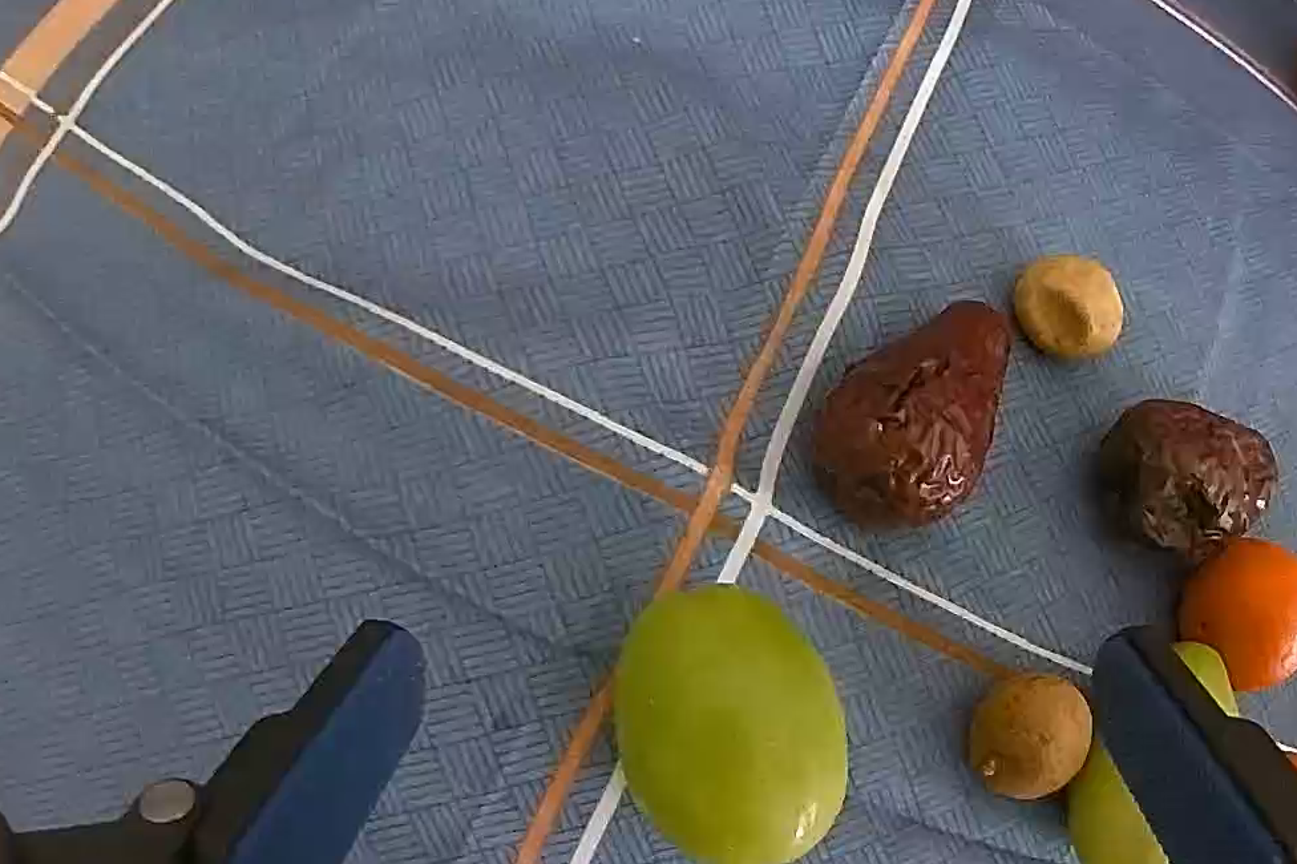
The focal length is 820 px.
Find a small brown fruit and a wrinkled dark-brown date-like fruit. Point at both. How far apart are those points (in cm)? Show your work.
Small brown fruit: at (1030, 733), depth ≈ 13.5 cm
Wrinkled dark-brown date-like fruit: at (905, 427), depth ≈ 14.1 cm
Offset in the image plane ≈ 6.2 cm
Depth offset = 14.1 - 13.5 = 0.6 cm
Total distance = √(offset in the image plane² + depth offset²) = √(6.2² + 0.6²) = 6.2 cm
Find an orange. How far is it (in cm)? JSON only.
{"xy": [1252, 601], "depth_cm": 14.6}
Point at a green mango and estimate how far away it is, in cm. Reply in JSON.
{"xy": [727, 715], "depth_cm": 11.6}
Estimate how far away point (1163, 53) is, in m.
0.221
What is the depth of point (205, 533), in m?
0.130
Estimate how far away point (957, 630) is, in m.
0.157
